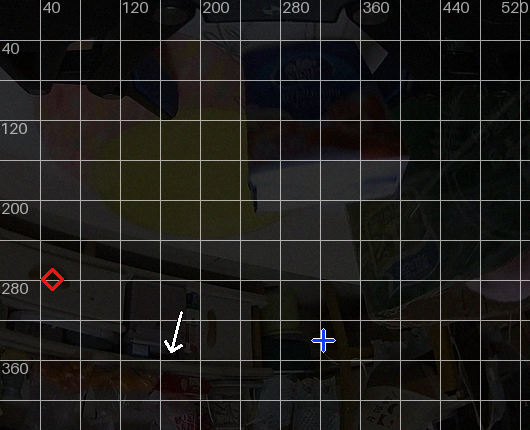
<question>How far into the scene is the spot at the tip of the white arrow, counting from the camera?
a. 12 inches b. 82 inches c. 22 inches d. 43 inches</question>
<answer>d.</answer>
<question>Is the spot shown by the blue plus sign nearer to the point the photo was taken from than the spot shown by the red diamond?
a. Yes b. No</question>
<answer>b.</answer>
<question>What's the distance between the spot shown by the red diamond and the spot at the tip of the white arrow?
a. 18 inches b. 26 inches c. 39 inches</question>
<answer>a.</answer>
